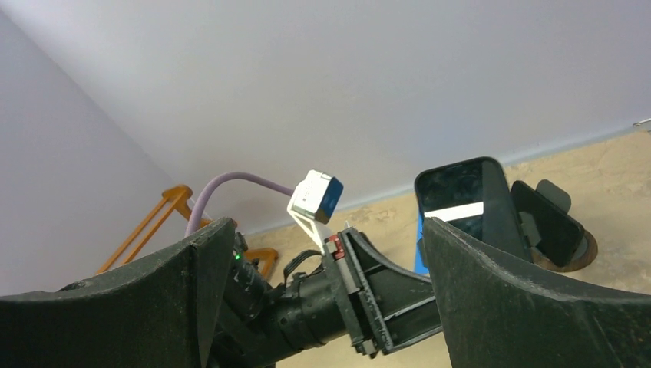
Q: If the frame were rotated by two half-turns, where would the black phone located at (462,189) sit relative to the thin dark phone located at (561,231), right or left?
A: Left
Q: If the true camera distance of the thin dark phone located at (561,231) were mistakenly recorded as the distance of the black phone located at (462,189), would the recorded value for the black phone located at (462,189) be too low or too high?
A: Too high
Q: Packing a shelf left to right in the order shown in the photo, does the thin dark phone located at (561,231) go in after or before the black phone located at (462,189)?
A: After
